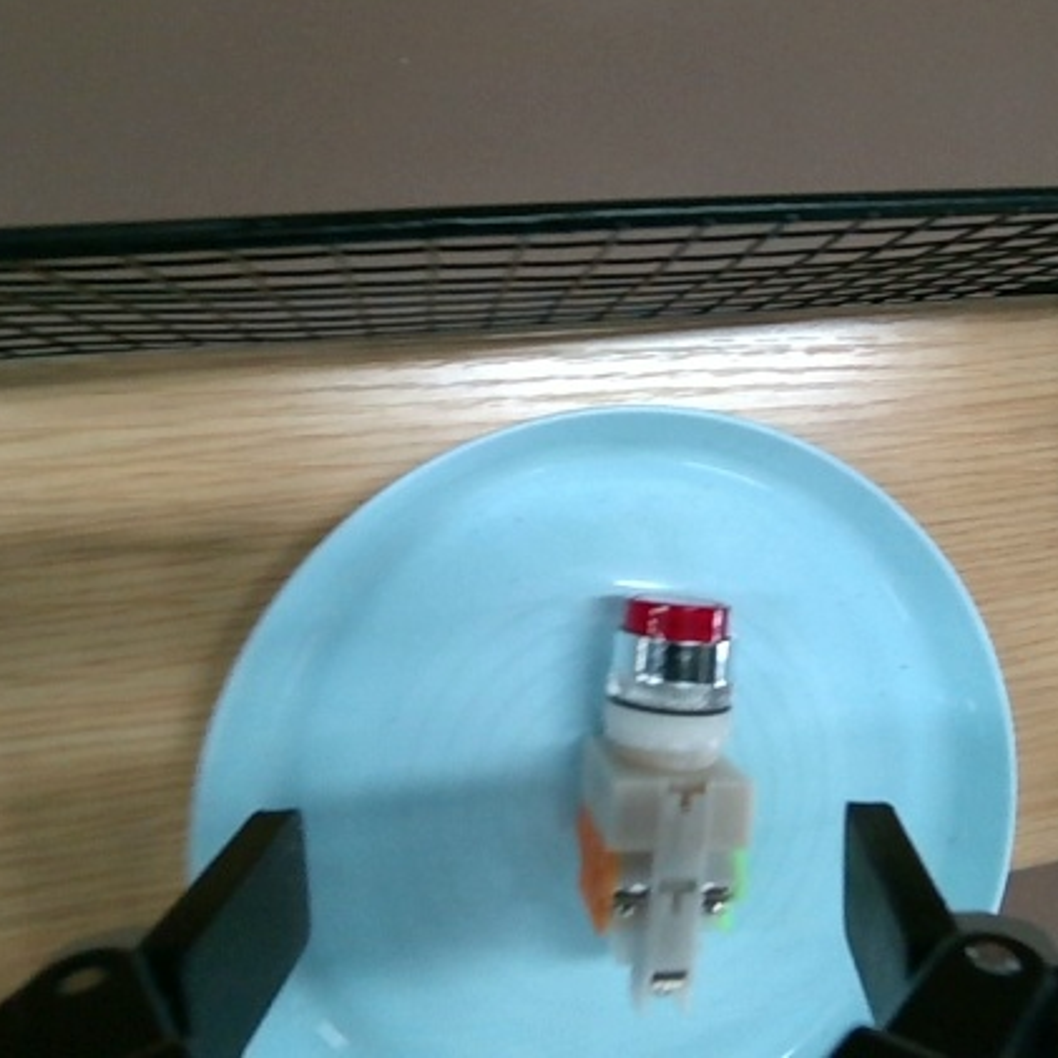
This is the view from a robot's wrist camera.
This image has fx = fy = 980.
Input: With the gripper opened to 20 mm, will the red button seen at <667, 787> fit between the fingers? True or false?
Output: false
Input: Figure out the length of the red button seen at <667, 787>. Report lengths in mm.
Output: about 85 mm
